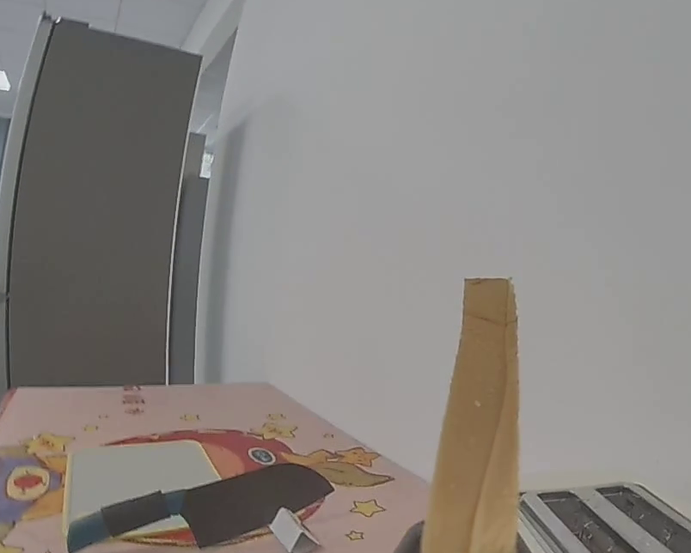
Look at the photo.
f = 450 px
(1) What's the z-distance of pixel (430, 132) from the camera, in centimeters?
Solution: Approximately 66 cm.
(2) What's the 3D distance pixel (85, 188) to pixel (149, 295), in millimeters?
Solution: Approximately 356 mm.
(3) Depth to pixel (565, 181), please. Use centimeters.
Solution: Approximately 44 cm.
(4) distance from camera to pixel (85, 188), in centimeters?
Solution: Approximately 122 cm.
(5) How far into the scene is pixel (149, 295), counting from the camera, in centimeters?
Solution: Approximately 134 cm.
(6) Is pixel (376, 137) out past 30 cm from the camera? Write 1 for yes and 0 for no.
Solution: 1
